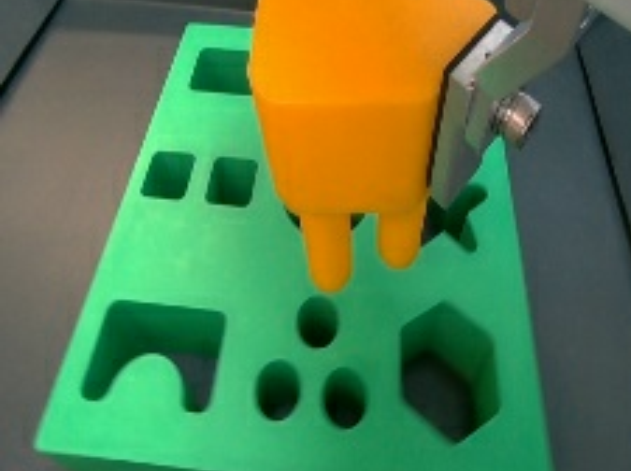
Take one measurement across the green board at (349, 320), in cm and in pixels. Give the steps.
Real size ≈ 23.2 cm
Edges: (113, 234), (539, 390)
Size in pixels = sqrt((539 - 113)^2 + (390 - 234)^2) = 454 px
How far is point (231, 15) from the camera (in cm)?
42.0
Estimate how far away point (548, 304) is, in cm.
28.7
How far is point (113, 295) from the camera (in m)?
0.23
